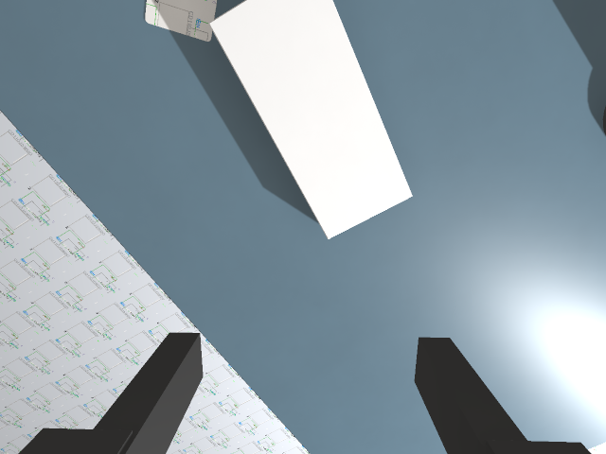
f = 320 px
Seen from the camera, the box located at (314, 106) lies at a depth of 11 in.
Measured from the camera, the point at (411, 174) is 13 in away.
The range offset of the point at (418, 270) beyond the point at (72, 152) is 3 in.
